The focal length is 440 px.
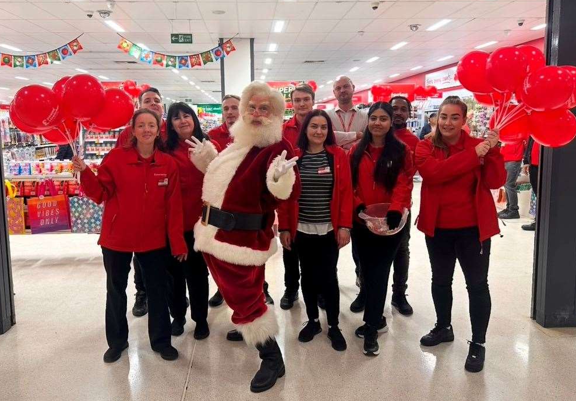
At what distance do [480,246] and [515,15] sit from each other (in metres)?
7.78

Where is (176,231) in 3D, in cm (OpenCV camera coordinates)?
(-62, 17, 244)

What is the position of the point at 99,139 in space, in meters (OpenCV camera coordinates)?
(-3.09, -1.01, 7.19)

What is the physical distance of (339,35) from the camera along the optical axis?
9.85 metres

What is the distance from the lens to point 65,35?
943 cm

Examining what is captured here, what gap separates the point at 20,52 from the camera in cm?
1125

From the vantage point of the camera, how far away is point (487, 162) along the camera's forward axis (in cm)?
232

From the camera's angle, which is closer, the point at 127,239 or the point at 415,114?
the point at 127,239

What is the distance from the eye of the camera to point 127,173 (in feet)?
7.76

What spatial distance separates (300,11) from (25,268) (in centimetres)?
600

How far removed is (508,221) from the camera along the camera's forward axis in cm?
630

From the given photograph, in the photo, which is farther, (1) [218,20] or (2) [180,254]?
(1) [218,20]

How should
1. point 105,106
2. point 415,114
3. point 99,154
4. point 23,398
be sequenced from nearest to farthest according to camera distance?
point 23,398, point 105,106, point 99,154, point 415,114

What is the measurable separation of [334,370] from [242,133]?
54.4 inches

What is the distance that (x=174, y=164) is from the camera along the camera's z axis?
2476 millimetres

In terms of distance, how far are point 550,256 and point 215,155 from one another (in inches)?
87.4

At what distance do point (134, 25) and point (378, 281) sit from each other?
805cm

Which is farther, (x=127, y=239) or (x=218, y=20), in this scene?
(x=218, y=20)

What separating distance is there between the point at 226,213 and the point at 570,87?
1.83 meters

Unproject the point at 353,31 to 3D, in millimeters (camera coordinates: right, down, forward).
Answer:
(1428, -3692, 9510)

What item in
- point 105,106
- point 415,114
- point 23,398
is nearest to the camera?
point 23,398

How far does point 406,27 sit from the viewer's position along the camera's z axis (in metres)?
9.07

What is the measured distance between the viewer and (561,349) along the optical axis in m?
2.61
